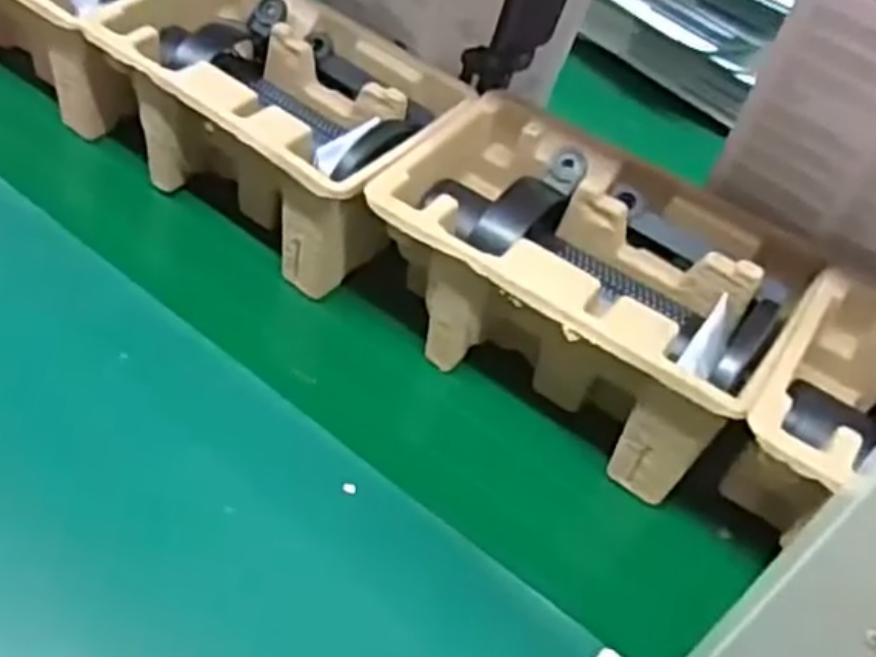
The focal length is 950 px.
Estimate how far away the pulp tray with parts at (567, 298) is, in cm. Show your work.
Opposite edges: (375, 176), (744, 414)
Physical size ≈ 25.8 cm
Apparent size = √((744 - 375)² + (414 - 176)²) = 439 px
Depth = focal length · physical size / apparent size = 950 · 25.8 / 439 = 55.8 cm
